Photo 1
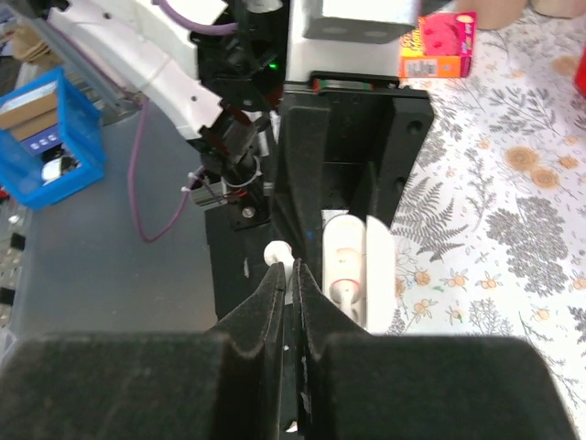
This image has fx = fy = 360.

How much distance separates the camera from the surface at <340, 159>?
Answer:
216 mm
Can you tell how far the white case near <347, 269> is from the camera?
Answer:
193 mm
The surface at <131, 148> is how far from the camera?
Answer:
716 mm
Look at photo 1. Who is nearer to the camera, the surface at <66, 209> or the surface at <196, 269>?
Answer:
The surface at <196, 269>
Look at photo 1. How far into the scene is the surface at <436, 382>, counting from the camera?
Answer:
32 mm
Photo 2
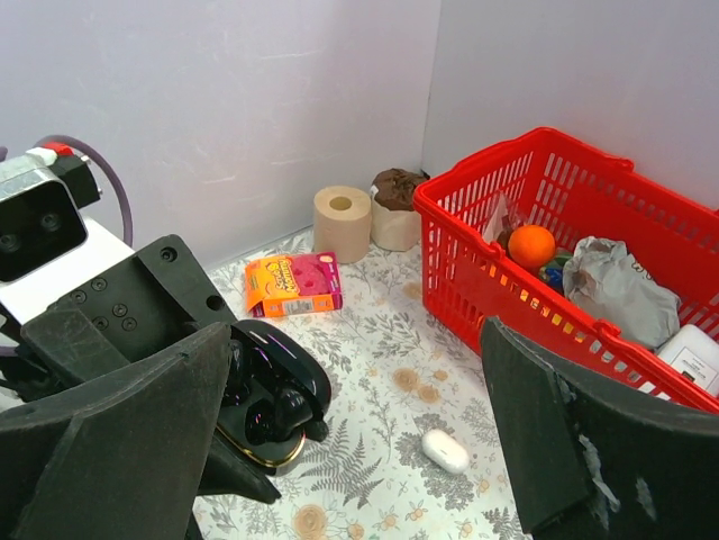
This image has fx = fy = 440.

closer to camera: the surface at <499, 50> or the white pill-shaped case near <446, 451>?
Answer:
The white pill-shaped case near <446, 451>
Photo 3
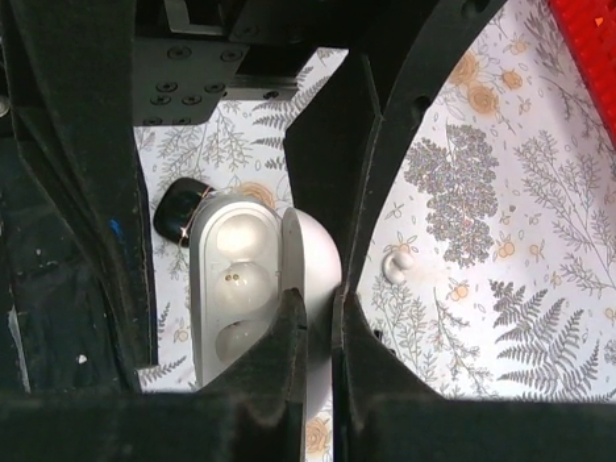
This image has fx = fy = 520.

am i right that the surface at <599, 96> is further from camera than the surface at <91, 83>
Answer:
Yes
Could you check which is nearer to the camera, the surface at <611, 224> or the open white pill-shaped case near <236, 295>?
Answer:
The open white pill-shaped case near <236, 295>
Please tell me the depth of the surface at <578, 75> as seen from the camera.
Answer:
496 mm
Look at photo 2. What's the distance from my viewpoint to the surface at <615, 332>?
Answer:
445 mm
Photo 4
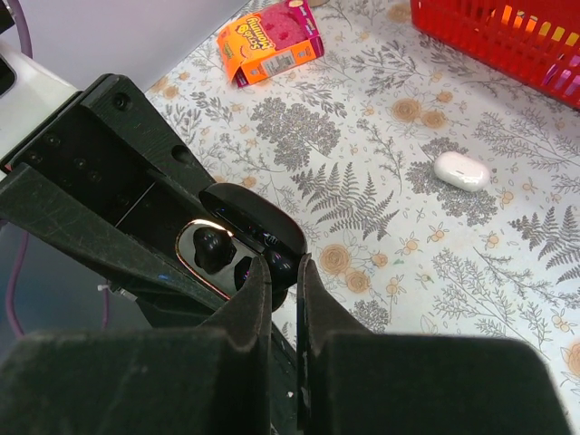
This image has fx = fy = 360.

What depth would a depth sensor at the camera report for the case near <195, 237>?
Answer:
152 mm
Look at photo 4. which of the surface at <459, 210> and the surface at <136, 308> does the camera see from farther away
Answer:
The surface at <136, 308>
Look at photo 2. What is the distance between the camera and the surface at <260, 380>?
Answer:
174 mm
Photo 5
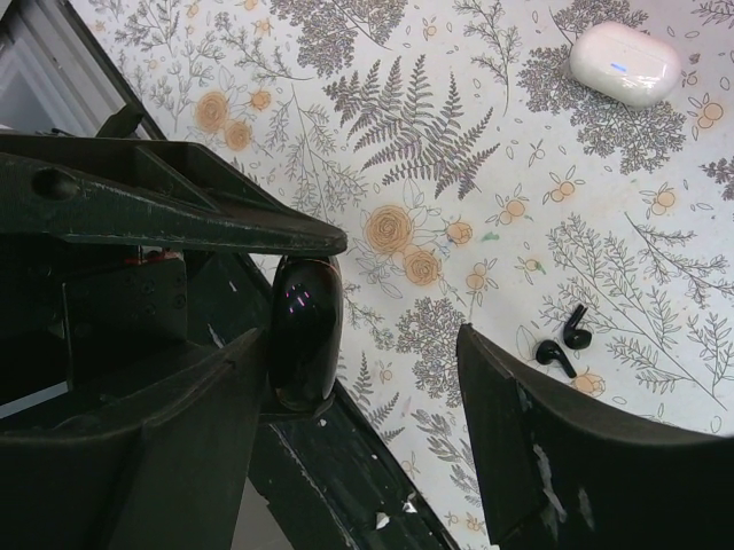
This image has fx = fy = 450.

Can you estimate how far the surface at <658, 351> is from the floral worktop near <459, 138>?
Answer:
203 mm
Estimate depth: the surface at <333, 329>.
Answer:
138 mm
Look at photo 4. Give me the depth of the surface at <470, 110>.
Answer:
483 mm
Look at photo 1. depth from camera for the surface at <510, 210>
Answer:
467 mm
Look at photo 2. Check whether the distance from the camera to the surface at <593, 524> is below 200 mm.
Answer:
Yes
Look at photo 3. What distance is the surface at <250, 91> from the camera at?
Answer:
184 mm
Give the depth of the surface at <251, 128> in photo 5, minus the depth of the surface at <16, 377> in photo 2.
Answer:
111 mm
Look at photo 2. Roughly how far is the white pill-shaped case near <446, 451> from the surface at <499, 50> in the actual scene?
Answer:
664 mm
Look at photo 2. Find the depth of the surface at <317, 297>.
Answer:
738 mm
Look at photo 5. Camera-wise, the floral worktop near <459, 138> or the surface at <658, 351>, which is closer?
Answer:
The surface at <658, 351>
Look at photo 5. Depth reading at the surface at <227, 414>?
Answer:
103 mm
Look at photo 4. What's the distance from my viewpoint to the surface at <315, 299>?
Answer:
98 mm
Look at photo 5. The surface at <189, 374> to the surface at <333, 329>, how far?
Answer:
48 mm
